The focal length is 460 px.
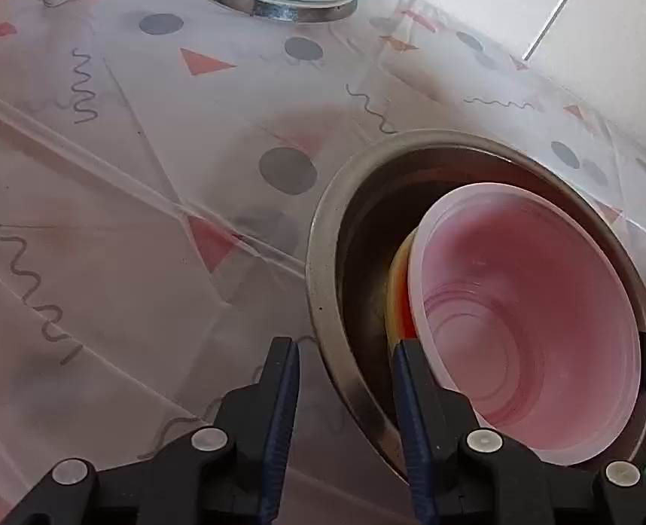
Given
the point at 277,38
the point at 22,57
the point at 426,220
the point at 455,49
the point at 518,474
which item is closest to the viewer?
the point at 518,474

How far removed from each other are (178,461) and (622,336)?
17.5 cm

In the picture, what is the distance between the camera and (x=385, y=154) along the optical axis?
17.3 cm

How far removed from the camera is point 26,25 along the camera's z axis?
9.12 inches

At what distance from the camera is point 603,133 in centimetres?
39.4

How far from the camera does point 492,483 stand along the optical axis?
0.069 metres

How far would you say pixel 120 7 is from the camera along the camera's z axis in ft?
0.875

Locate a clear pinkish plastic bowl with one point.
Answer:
(526,330)

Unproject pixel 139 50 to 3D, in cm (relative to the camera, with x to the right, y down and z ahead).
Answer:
(-11.5, -12.8, 24.8)

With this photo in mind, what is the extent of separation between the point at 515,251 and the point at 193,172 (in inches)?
5.92

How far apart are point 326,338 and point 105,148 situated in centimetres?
15.1

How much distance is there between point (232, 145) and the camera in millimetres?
228

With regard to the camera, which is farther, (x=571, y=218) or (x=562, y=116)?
(x=562, y=116)

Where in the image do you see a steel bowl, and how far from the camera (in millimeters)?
(339, 232), 151 millimeters

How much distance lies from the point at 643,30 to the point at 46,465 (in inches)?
22.36

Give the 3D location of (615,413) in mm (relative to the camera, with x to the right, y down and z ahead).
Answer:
(109, 59, 143)

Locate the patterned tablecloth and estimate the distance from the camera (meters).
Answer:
(46, 172), 0.185 meters

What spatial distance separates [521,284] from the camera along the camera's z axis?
0.188 metres

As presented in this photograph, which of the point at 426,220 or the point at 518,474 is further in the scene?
the point at 426,220

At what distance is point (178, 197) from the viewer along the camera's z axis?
20.1cm
